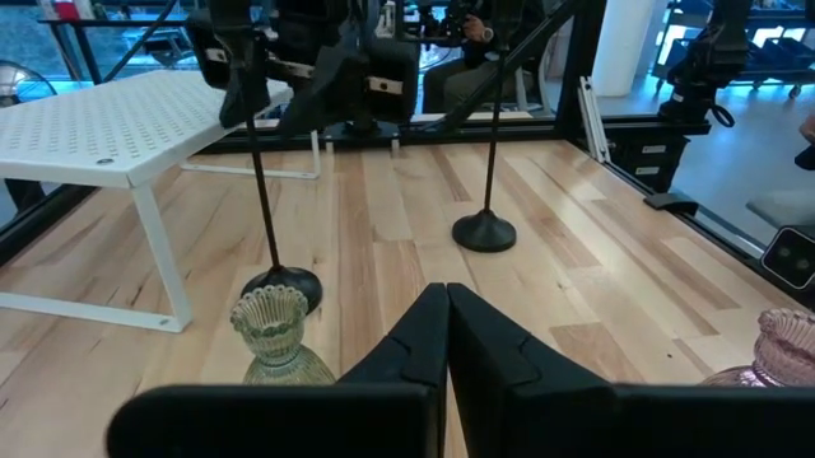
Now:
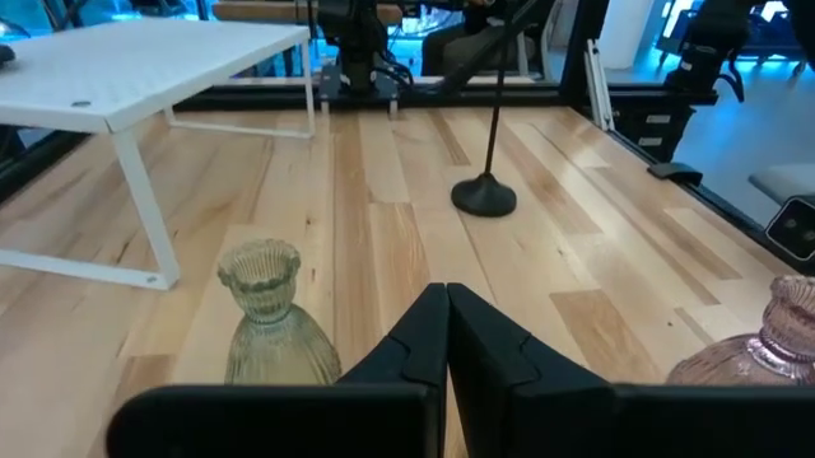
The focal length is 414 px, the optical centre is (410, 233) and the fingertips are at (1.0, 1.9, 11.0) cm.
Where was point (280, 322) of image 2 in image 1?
[289, 364]
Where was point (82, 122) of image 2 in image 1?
[106, 179]
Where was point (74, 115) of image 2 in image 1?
[99, 172]
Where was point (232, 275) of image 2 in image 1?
[243, 321]
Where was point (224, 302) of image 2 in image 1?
[234, 343]
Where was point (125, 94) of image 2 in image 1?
[144, 149]
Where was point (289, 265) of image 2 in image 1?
[297, 309]
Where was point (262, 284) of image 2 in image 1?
[272, 329]
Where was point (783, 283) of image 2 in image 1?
[770, 316]
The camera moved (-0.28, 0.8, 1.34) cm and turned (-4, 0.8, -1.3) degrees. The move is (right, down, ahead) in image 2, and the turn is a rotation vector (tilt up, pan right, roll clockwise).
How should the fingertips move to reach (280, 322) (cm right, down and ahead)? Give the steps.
Match in image 1: (289, 364)
Lens distortion: small
With the camera's turn undone = (289, 364) rotated by (4, -0.8, 1.3) degrees = (282, 331)
Disparity in y = 331 - 322 = 9 px, too small to triangulate
Estimated depth ≈ 21.8 cm
Right of the camera = (x - centre x) · depth / focal length = (280 - 410) · 21.8 / 414 = -6.8 cm
Down from the camera = (y - centre y) · depth / focal length = (322 - 233) · 21.8 / 414 = 4.7 cm
From the fingertips = (right, down, depth) - fingertips = (-6.8, 4.7, 21.8) - (1.0, 1.9, 11.0) = (-7.8, 2.8, 10.8) cm
If I closed now, would that point be between the fingertips? no
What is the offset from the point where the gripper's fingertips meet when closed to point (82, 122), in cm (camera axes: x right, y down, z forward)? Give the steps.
Match in image 1: (106, 179)
Lens distortion: small
With the camera's turn undone = (106, 179) rotated by (4, -0.8, 1.3) degrees = (95, 141)
Disparity in y = 141 - 122 = 19 px
Pixels from centre = 141 - 233 = -92 px
Depth = (focal length · move down - pixels from centre · move ahead) / disparity = (414 · 0.8 - (-92) · 1.34) / 19 = (331.2 - (-123.28)) / 19 = 454.48 / 19 = 23.9 cm
Right of the camera ≈ -19.3 cm
Down from the camera ≈ -6.5 cm
From the fingertips = (right, down, depth) - fingertips = (-19.3, -6.5, 23.9) - (1.0, 1.9, 11.0) = (-20.3, -8.4, 12.9) cm
If I closed now, would that point be between the fingertips? no
